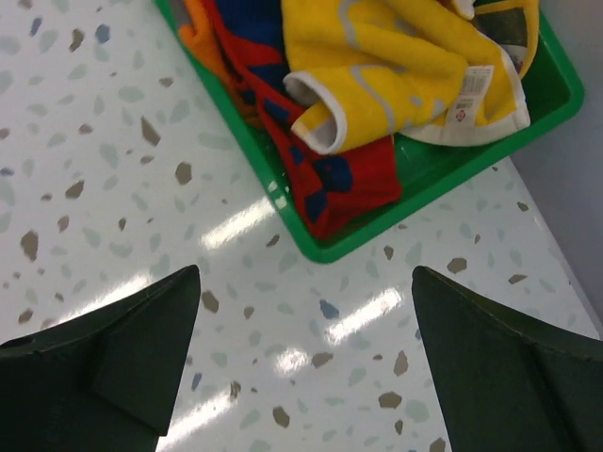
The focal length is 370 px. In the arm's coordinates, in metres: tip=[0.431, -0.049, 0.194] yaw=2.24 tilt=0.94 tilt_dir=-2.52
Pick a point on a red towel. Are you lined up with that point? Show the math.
Red towel: at (344, 180)
Spot straight below the gripper: (295, 264)
Error right in the image ≈ 0.038 m
Error up in the image ≈ 0.068 m
Image right, in the arm's axes = (cos(yaw), sin(yaw)) = (cos(2.24), sin(2.24)) = (-0.620, 0.784)
Image up, in the arm's axes = (-sin(yaw), cos(yaw)) = (-0.784, -0.620)
Move = error right × image right + error up × image up = 0.038 × (-0.620, 0.784) + 0.068 × (-0.784, -0.620) = (-0.077, -0.012) m
New position = tip + move = (0.431, -0.049) + (-0.077, -0.012) = (0.354, -0.061) m
Length of the move = √((-0.077)² + (-0.012)²) = 0.078 m
Lined up (within 0.02 m)? 0.078 ≥ 0.02, so no
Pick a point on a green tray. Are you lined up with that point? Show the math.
Green tray: at (311, 240)
Spot straight below the gripper: (295, 264)
Error right in the image ≈ 0.010 m
Error up in the image ≈ 0.018 m
Image right, in the arm's axes = (cos(yaw), sin(yaw)) = (cos(2.24), sin(2.24)) = (-0.620, 0.784)
Image up, in the arm's axes = (-sin(yaw), cos(yaw)) = (-0.784, -0.620)
Move = error right × image right + error up × image up = 0.010 × (-0.620, 0.784) + 0.018 × (-0.784, -0.620) = (-0.020, -0.003) m
New position = tip + move = (0.431, -0.049) + (-0.020, -0.003) = (0.411, -0.052) m
Length of the move = √((-0.020)² + (-0.003)²) = 0.02022 m
Lined up (within 0.02 m)? 0.02022 ≥ 0.02, so no
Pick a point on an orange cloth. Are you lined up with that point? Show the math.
Orange cloth: at (193, 28)
Spot straight below the gripper: (295, 264)
Error right in the image ≈ -0.069 m
Error up in the image ≈ 0.156 m
Image right, in the arm's axes = (cos(yaw), sin(yaw)) = (cos(2.24), sin(2.24)) = (-0.620, 0.784)
Image up, in the arm's axes = (-sin(yaw), cos(yaw)) = (-0.784, -0.620)
Move = error right × image right + error up × image up = -0.069 × (-0.620, 0.784) + 0.156 × (-0.784, -0.620) = (-0.080, -0.151) m
New position = tip + move = (0.431, -0.049) + (-0.080, -0.151) = (0.351, -0.200) m
Length of the move = √((-0.080)² + (-0.151)²) = 0.171 m
Lined up (within 0.02 m)? 0.171 ≥ 0.02, so no
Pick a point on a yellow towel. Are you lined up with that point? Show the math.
Yellow towel: at (396, 66)
Spot straight below the gripper: (295, 264)
Error right in the image ≈ 0.073 m
Error up in the image ≈ 0.147 m
Image right, in the arm's axes = (cos(yaw), sin(yaw)) = (cos(2.24), sin(2.24)) = (-0.620, 0.784)
Image up, in the arm's axes = (-sin(yaw), cos(yaw)) = (-0.784, -0.620)
Move = error right × image right + error up × image up = 0.073 × (-0.620, 0.784) + 0.147 × (-0.784, -0.620) = (-0.161, -0.034) m
New position = tip + move = (0.431, -0.049) + (-0.161, -0.034) = (0.270, -0.083) m
Length of the move = √((-0.161)² + (-0.034)²) = 0.165 m
Lined up (within 0.02 m)? 0.165 ≥ 0.02, so no
